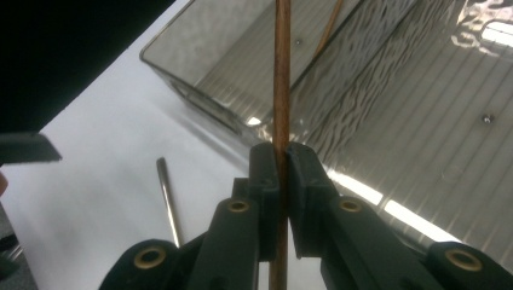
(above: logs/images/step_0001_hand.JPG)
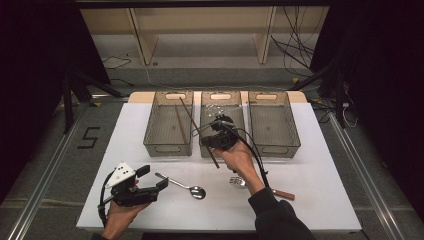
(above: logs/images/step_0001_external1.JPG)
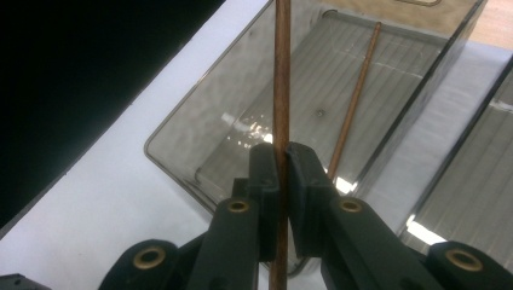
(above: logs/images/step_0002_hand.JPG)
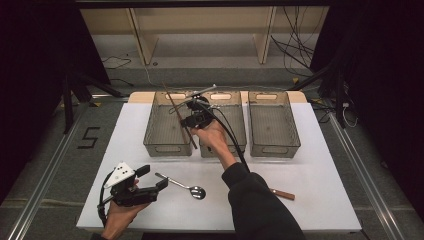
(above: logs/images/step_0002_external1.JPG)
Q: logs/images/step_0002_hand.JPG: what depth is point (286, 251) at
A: Maybe 8.5 cm.
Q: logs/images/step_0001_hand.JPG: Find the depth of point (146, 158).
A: Around 28.5 cm.
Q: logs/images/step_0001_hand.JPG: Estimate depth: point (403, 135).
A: It's 21.4 cm away.
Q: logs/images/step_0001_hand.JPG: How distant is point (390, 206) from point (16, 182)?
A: 42.2 cm or so.
